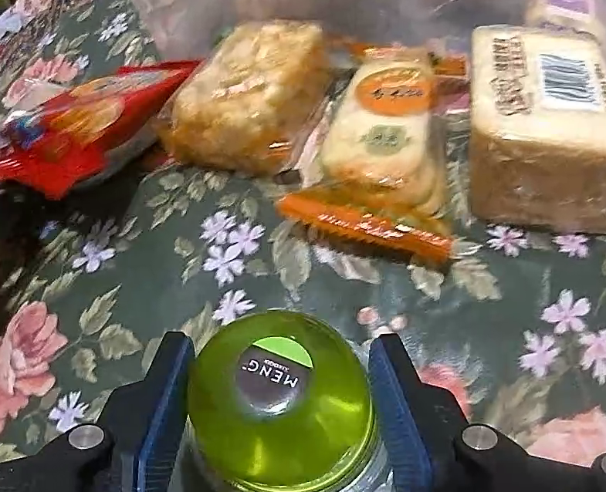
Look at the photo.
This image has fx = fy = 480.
Where along the depth axis is the point at column 230, row 339, counting from the camera in centimeters? Leave out the unit.
10.7
distance the point at column 385, row 89 and the point at column 225, row 450
In centimeters, please. Leave out the unit.
13.4
Distance from camera: which is greater, the point at column 225, row 450 or the point at column 600, row 281?
point at column 600, row 281
Is the point at column 286, row 224 in excess of 30cm from the lens? (yes/no)
No
How far from the point at column 286, row 224 is the point at column 230, row 339 in centimeters? Leave out the unit.
6.6
How far is the point at column 167, row 323 from where the picture was taken in centimeters? Leave out the unit.
15.4
